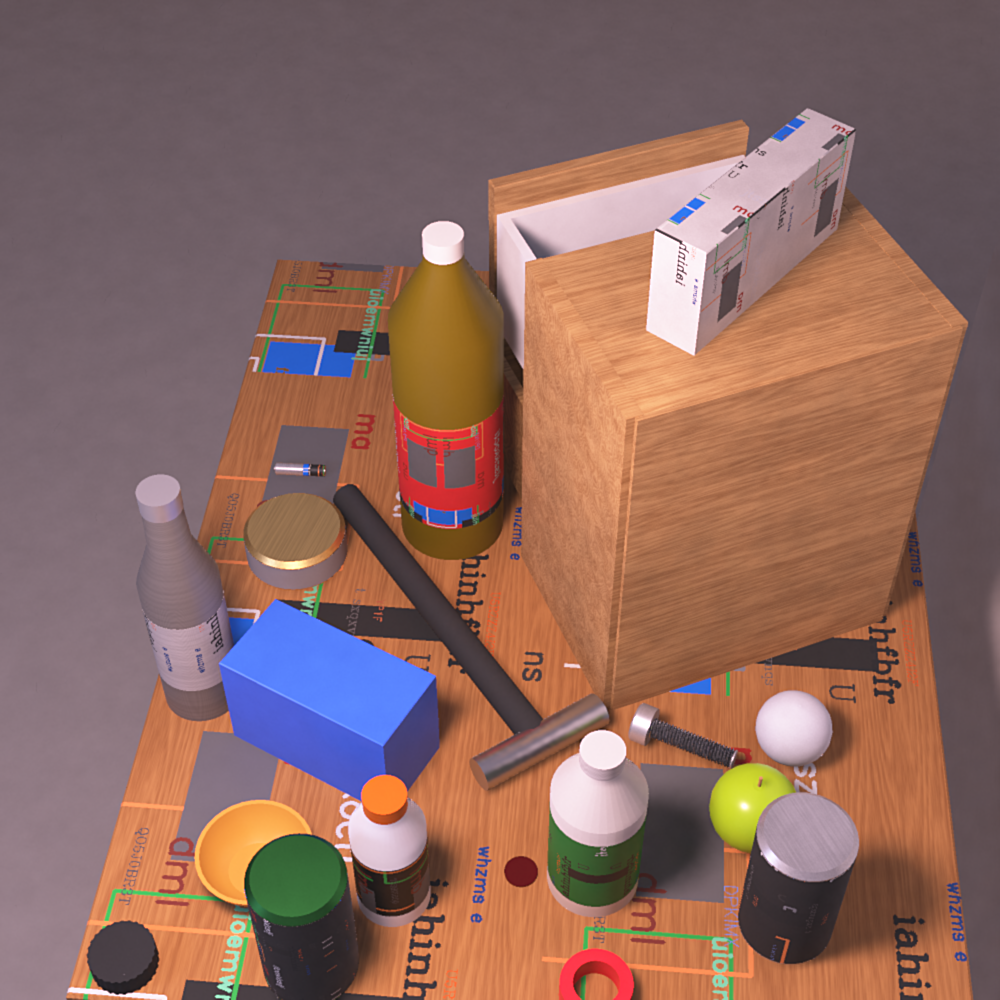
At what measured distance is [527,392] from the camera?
121.3 cm

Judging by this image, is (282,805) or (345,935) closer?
(345,935)

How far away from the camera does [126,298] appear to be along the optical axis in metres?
2.86

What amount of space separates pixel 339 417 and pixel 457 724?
0.36 m

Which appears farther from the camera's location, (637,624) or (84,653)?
(84,653)

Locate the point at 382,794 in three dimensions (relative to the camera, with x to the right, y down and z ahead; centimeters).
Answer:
(-7.7, 19.3, 105.3)

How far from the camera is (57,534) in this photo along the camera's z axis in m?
2.48

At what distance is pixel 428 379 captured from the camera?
1.21 metres

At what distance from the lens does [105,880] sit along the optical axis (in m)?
1.16

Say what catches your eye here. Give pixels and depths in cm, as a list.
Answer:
- coin (521,871): 115.8 cm
- battery (300,469): 142.0 cm

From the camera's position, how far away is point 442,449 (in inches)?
49.69

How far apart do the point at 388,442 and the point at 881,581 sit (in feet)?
1.50

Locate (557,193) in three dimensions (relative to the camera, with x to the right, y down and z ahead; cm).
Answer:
(4.4, -23.7, 124.1)

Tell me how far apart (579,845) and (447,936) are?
0.13m

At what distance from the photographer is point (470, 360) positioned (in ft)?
3.93

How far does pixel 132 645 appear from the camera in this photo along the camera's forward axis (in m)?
2.34

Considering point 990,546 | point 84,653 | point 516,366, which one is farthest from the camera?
point 84,653

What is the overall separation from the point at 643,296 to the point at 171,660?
17.27 inches
